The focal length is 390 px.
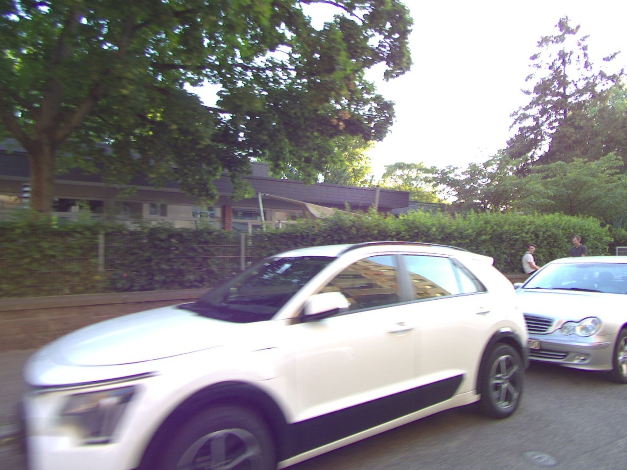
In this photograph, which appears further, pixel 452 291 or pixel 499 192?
pixel 499 192

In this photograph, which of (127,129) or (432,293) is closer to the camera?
(432,293)

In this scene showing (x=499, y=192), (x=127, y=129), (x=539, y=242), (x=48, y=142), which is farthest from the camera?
(x=499, y=192)

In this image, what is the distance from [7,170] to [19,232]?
6.24 m

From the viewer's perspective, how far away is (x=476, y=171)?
17.2 metres

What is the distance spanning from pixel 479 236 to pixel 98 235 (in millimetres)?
10016

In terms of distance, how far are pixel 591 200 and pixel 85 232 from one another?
2417cm

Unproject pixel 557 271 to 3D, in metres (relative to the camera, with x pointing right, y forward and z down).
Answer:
(4.09, 6.68, 0.59)

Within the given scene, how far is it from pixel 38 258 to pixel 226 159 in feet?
15.9

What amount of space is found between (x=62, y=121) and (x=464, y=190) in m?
15.3

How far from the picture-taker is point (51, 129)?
680 centimetres

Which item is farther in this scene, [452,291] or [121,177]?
[121,177]

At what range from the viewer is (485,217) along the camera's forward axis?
11876 mm

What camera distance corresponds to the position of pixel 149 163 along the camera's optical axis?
756 centimetres

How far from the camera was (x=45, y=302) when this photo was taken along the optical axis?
5502mm

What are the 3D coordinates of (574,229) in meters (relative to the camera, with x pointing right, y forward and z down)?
(9.28, 14.17, -0.18)

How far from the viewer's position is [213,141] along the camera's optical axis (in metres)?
10.8

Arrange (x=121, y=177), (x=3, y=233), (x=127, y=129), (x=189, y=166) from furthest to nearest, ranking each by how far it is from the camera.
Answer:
(x=189, y=166) > (x=121, y=177) > (x=127, y=129) > (x=3, y=233)

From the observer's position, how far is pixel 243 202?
15453 millimetres

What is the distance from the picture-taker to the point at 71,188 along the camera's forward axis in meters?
12.3

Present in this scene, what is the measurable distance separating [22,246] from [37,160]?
1743 millimetres

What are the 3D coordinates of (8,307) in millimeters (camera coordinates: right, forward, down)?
(-4170, 5253, 953)

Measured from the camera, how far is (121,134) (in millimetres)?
7636
